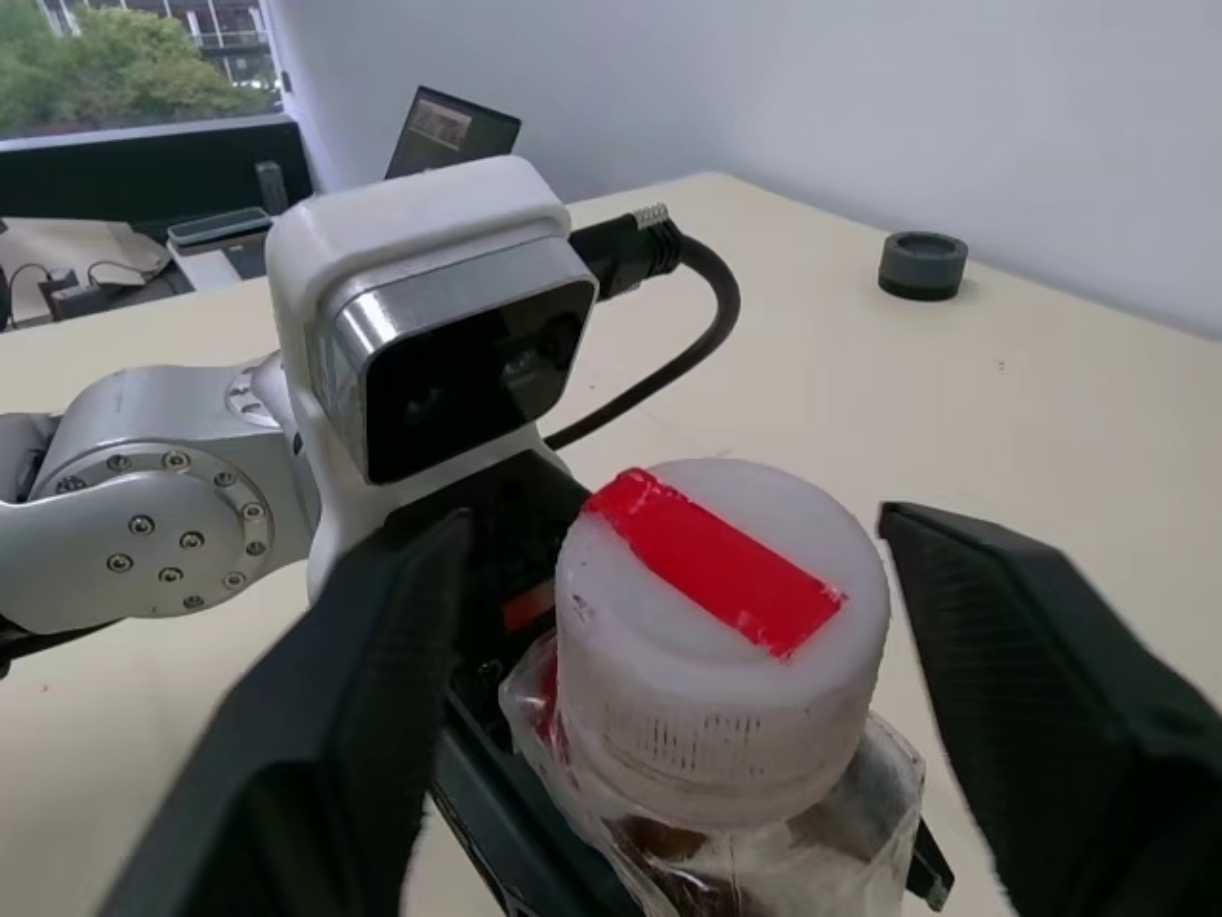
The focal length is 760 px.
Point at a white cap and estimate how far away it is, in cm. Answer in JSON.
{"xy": [718, 734], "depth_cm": 8.5}
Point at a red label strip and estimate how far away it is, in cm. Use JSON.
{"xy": [736, 577], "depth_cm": 9.4}
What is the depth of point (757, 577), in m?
0.09
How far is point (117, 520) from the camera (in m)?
0.19
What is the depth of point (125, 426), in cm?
18.9
